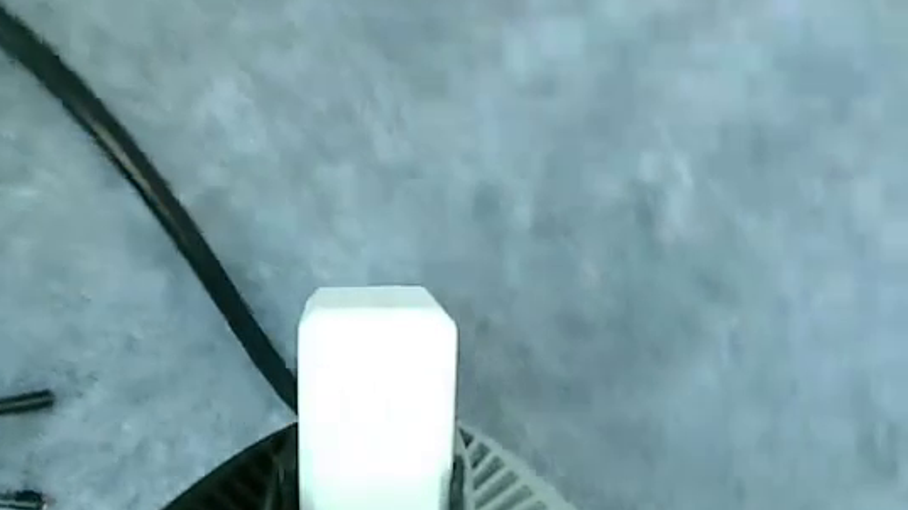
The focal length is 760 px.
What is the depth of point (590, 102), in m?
0.12
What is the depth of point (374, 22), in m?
0.12
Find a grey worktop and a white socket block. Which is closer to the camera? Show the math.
Grey worktop: at (672, 139), depth ≈ 12.3 cm
White socket block: at (376, 394), depth ≈ 10.2 cm
Depths: 10.2 < 12.3
Answer: white socket block
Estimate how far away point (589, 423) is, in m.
0.15
